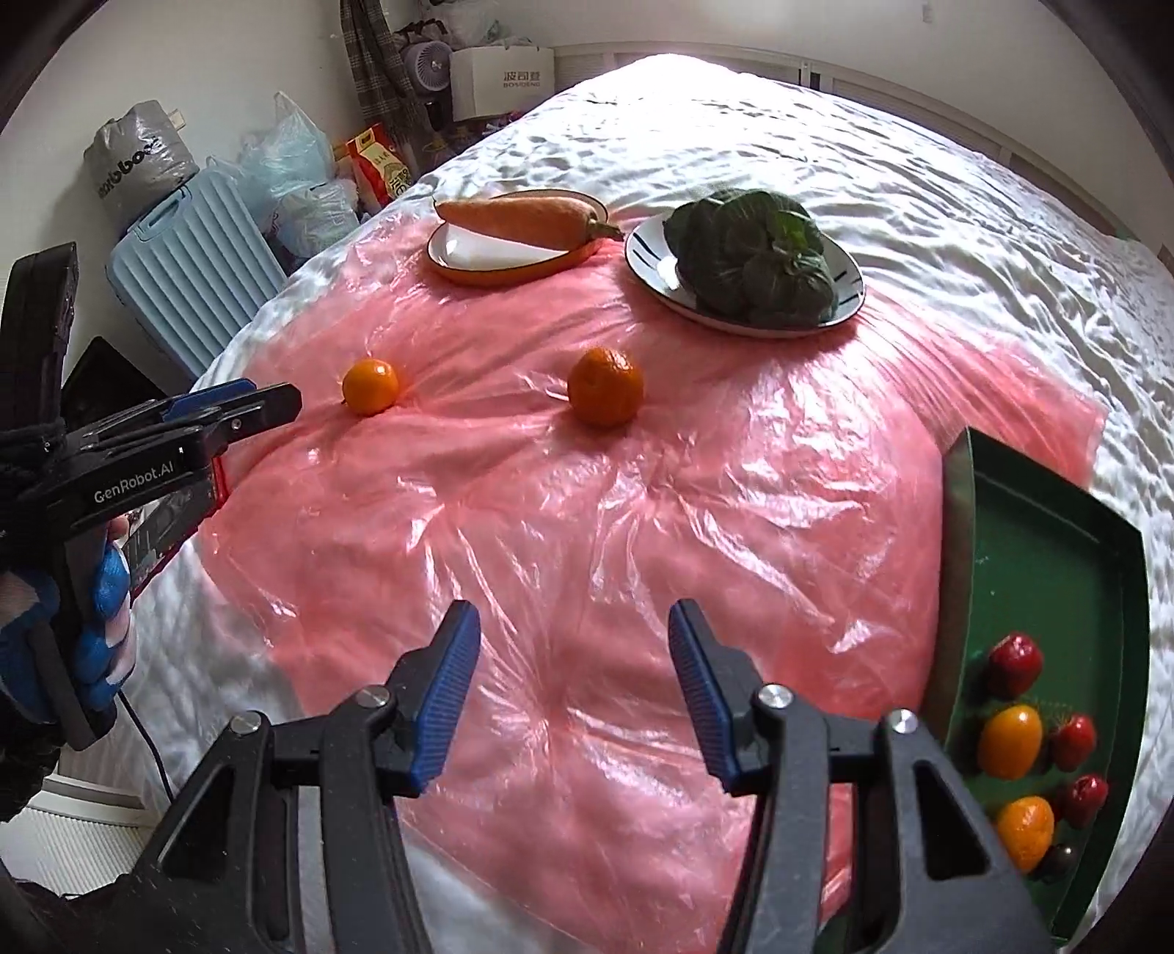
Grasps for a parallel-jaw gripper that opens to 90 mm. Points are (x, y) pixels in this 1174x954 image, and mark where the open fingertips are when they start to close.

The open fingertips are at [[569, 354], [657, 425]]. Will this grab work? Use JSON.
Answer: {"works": true}

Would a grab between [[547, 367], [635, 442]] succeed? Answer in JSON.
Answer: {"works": false, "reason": "slips"}

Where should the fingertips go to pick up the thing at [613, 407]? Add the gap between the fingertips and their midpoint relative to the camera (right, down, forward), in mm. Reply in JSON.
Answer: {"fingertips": [[573, 352], [649, 432]], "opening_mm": 79, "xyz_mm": [19, -60, 254]}

